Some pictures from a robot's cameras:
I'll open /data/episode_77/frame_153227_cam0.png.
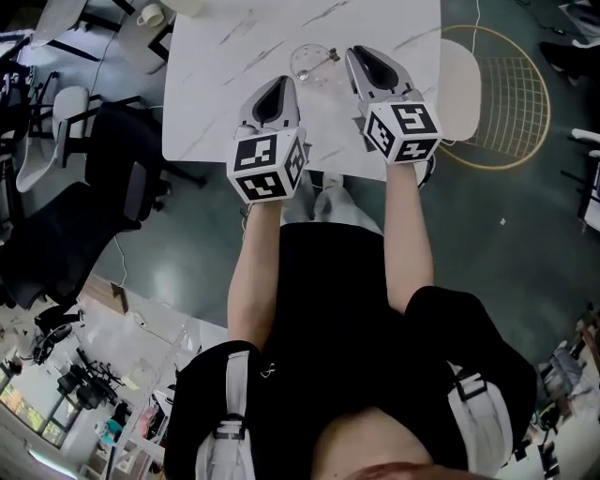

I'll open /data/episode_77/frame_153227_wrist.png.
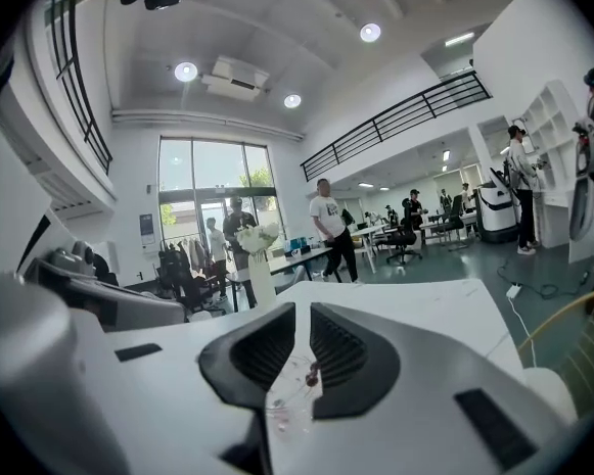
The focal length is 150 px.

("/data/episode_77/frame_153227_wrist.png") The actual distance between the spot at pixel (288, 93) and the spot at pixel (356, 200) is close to 18.0 feet.
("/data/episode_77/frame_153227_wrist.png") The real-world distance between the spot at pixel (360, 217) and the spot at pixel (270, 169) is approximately 15.8 feet.
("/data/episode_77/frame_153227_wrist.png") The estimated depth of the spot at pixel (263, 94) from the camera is 12.7 feet.
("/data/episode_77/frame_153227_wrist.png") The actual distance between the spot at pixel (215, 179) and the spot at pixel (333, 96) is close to 15.2 feet.
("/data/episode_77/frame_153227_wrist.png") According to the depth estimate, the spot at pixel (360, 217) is 23.7 feet from the camera.
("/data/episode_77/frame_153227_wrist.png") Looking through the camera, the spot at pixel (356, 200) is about 23.7 feet away.
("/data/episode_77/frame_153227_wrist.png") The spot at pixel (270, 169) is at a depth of 16.7 feet.
